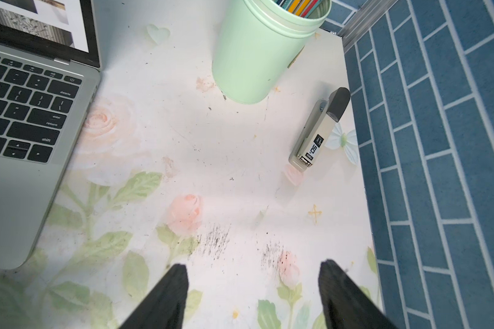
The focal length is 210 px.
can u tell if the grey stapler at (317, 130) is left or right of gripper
right
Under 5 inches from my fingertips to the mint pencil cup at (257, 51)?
no
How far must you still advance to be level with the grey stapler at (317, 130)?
approx. 9.8 inches
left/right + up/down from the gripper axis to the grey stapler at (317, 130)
4.2 inches right, 1.2 inches down
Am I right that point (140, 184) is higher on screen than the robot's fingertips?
yes
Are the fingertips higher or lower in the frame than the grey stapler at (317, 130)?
lower
